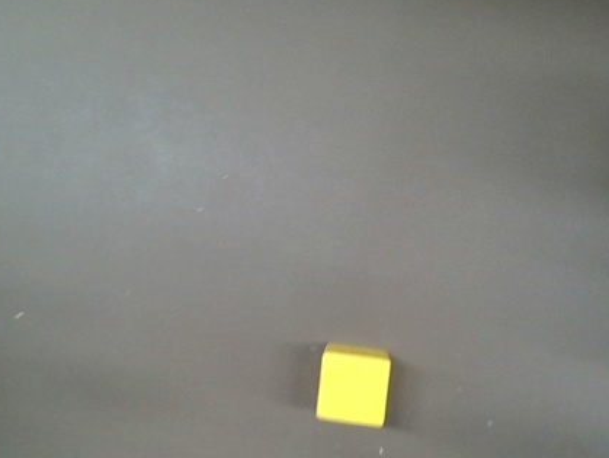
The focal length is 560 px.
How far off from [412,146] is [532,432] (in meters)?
0.242

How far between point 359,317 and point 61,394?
0.269 meters

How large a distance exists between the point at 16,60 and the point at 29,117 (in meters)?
0.052

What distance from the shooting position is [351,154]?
459mm

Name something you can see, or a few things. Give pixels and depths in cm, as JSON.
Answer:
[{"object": "block", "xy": [353, 386], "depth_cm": 40.0}]

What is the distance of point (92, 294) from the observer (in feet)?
1.570

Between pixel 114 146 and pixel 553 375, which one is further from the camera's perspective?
pixel 114 146

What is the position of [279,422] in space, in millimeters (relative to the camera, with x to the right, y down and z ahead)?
(-20, 159, 452)

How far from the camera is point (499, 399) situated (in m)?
0.432

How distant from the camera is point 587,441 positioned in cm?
42.2

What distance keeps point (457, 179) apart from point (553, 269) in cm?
10.1

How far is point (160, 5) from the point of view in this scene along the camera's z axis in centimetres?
48.7

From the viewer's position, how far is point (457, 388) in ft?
1.433

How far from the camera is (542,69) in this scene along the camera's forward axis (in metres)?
0.445

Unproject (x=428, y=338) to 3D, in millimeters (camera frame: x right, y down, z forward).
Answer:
(98, 86, 442)

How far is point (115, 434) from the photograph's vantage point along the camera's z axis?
46.8 cm

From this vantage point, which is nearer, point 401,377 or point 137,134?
point 401,377

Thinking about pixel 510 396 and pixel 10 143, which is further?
pixel 10 143
